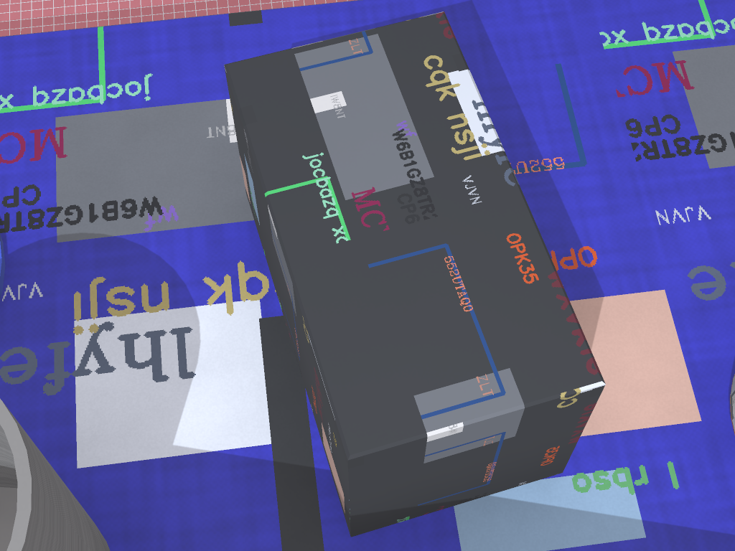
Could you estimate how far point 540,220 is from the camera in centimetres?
39.5

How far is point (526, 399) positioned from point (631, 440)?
86 millimetres

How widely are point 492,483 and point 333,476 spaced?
1.86 inches

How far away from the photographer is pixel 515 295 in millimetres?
301

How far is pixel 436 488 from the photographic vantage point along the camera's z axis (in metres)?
0.33

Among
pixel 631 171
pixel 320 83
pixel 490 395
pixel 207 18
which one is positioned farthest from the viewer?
pixel 207 18

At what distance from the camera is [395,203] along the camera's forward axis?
0.31 m

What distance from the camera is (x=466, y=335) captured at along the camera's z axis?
295 mm

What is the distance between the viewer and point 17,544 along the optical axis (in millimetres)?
242

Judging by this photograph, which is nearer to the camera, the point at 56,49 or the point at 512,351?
the point at 512,351

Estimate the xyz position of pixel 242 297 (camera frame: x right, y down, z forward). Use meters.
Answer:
(-0.041, 0.007, 0.381)

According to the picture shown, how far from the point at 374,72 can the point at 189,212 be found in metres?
0.10

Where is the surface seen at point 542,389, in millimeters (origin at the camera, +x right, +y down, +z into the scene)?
(44, 28, 289)

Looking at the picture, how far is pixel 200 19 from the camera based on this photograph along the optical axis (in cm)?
43.5

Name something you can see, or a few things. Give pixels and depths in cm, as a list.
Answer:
- box (408, 272): 30.4 cm

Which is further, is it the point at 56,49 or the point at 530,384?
the point at 56,49

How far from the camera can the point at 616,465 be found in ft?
1.17

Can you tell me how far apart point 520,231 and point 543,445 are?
0.06 metres
